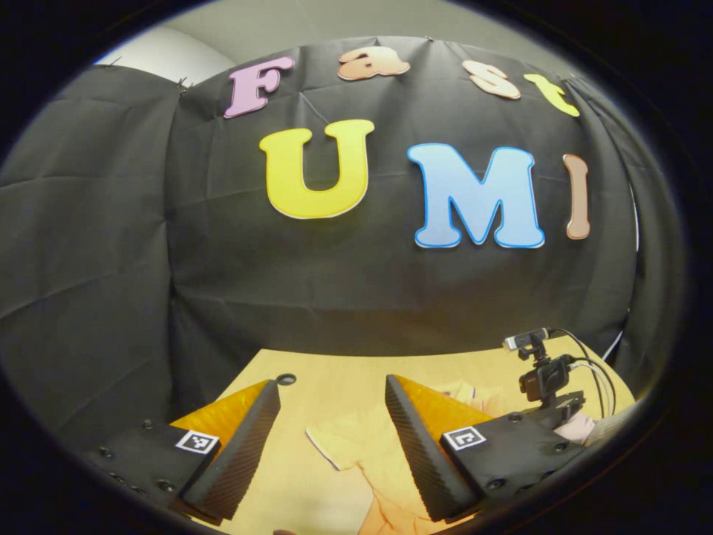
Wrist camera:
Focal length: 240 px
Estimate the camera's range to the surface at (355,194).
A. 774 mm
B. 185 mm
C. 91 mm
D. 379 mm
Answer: D.
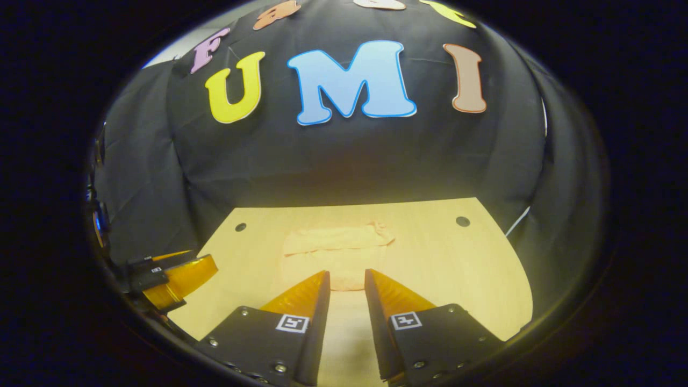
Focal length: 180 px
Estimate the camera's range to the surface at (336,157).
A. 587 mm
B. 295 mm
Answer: A.
